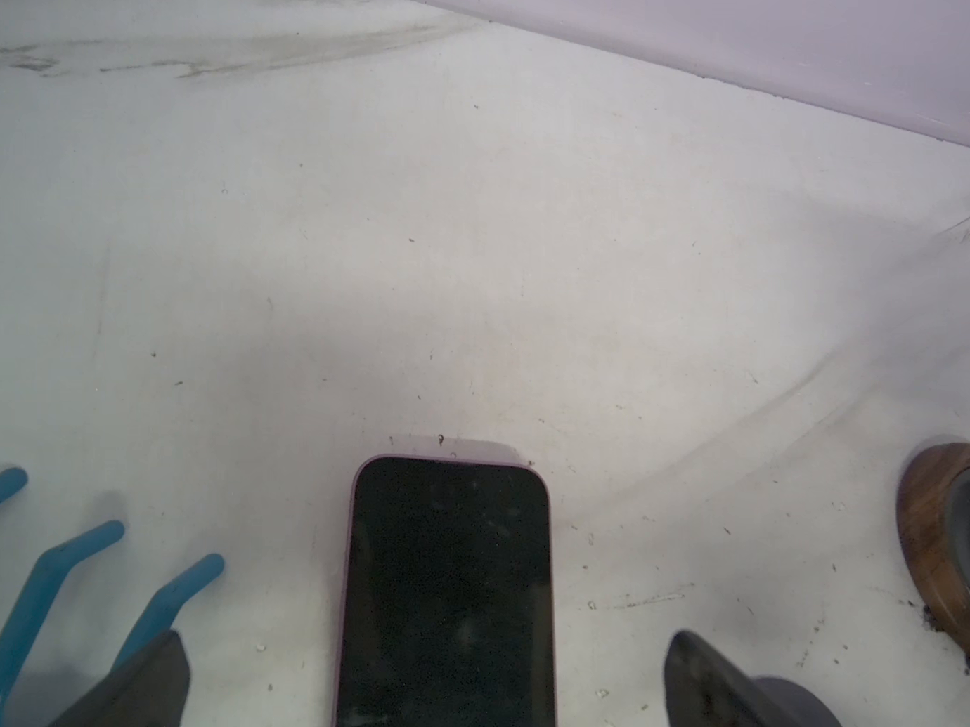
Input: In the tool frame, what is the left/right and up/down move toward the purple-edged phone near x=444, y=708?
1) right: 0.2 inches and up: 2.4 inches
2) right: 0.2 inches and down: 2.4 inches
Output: 2
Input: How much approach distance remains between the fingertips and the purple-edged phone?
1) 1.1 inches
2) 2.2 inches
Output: 1
